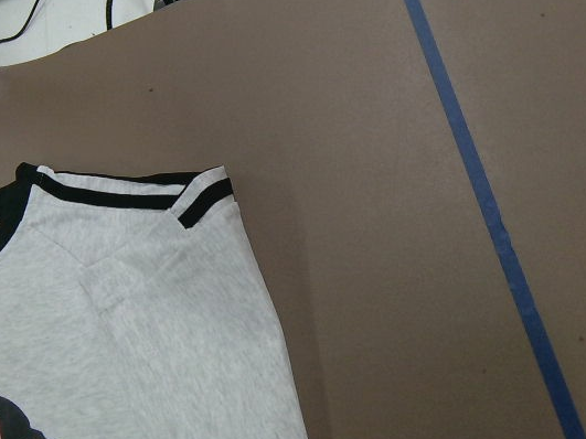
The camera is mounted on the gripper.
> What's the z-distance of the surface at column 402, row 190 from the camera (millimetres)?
342 millimetres
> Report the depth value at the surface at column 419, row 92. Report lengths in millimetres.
362 millimetres
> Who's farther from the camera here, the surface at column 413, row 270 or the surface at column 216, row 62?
the surface at column 216, row 62
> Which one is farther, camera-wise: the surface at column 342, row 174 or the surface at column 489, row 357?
the surface at column 342, row 174
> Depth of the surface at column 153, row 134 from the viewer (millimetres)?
408 millimetres
